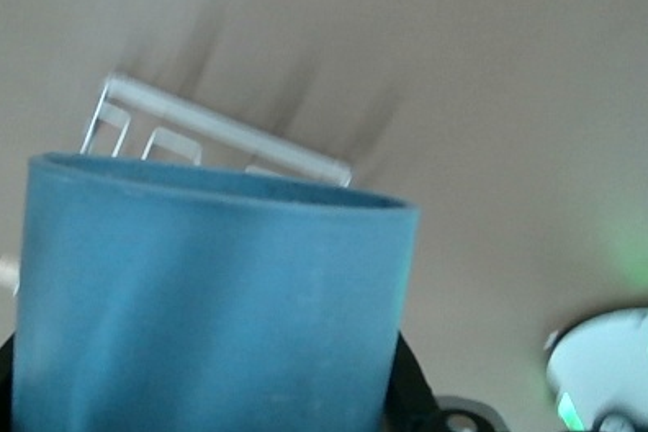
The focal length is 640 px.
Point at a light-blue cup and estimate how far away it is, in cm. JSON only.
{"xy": [207, 313], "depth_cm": 10.3}
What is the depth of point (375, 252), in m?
0.109
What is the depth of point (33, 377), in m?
0.113
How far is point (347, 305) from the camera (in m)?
0.108
